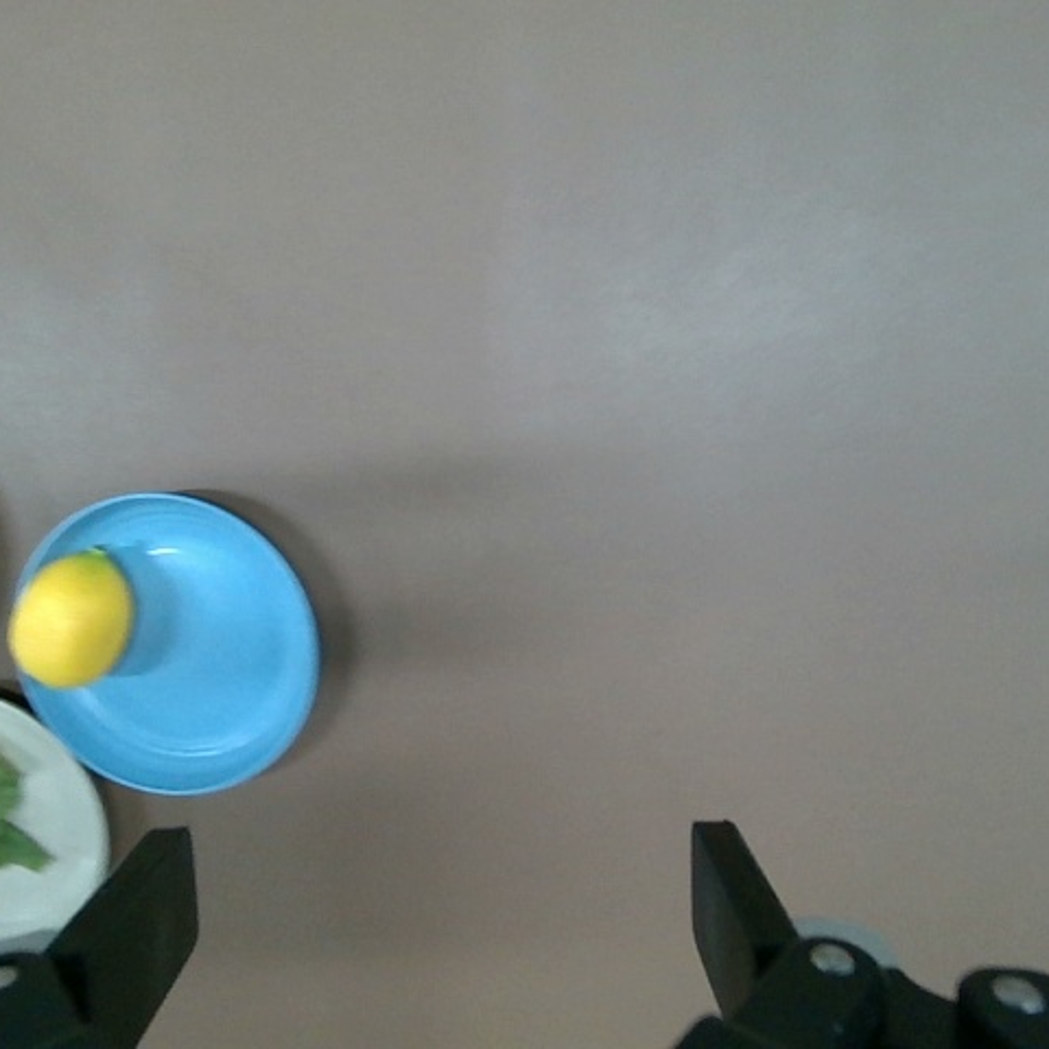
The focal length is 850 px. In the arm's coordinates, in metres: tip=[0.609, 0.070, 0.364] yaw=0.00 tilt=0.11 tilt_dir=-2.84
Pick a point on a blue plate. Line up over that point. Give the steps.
Blue plate: pixel (206, 698)
Going straight down, the gripper lands at: (542, 536)
Offset right in the image: about -0.219 m
Offset up in the image: about -0.106 m
Image right, in the arm's axes = (cos(yaw), sin(yaw)) = (cos(0.00), sin(0.00)) = (1.000, 0.000)
Image up, in the arm's axes = (-sin(yaw), cos(yaw)) = (0.000, 1.000)
Move = offset right * image right + offset up * image up = -0.219 * (1.000, 0.000) + (-0.106) * (0.000, 1.000) = (-0.219, -0.106) m
Target = tip + move = (0.609, 0.070) + (-0.219, -0.106) = (0.390, -0.036) m
Length of the move = sqrt((-0.219)^2 + (-0.106)^2) = 0.243 m
Already lined up (within 0.02 m)? 0.243 >= 0.02, so no
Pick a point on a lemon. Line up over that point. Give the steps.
Lemon: pixel (71, 621)
Going straight down, the gripper lands at: (542, 536)
Offset right in the image: about -0.275 m
Offset up in the image: about -0.042 m
Image right, in the arm's axes = (cos(yaw), sin(yaw)) = (cos(0.00), sin(0.00)) = (1.000, 0.000)
Image up, in the arm's axes = (-sin(yaw), cos(yaw)) = (0.000, 1.000)
Move = offset right * image right + offset up * image up = -0.275 * (1.000, 0.000) + (-0.042) * (0.000, 1.000) = (-0.275, -0.042) m
Target = tip + move = (0.609, 0.070) + (-0.275, -0.042) = (0.334, 0.028) m
Length of the move = sqrt((-0.275)^2 + (-0.042)^2) = 0.278 m
Already lined up (within 0.02 m)? 0.278 >= 0.02, so no
